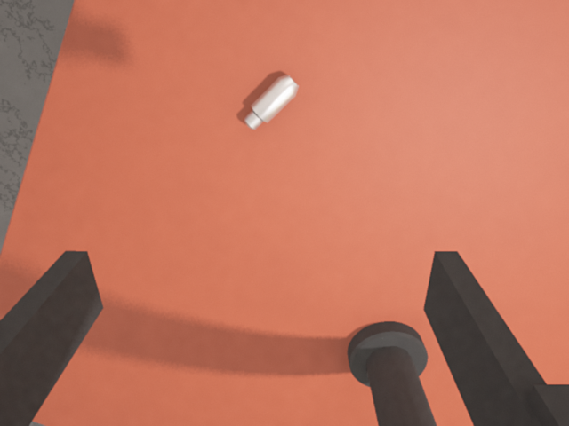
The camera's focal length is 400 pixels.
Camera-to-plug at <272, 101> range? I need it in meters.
0.328
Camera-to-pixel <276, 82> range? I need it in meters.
0.327
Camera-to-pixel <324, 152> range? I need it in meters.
0.368
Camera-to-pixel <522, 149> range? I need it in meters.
0.365
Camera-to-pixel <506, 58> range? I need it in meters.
0.332
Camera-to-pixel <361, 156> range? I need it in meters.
0.369
